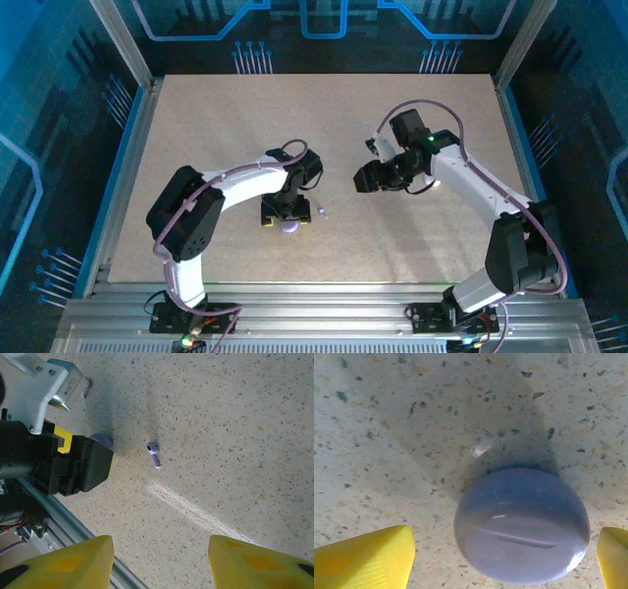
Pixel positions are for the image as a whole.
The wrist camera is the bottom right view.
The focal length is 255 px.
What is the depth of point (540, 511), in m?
0.081
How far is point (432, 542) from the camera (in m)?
0.119
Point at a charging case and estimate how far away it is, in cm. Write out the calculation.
Pixel: (521, 524)
Edge pixels: (454, 526), (589, 526)
Apparent size = 589 - 454 = 135 px
True size ≈ 4.7 cm
Depth = focal length * true size / apparent size = 255 * 4.7 / 135 = 8.9 cm
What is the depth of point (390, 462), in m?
0.099
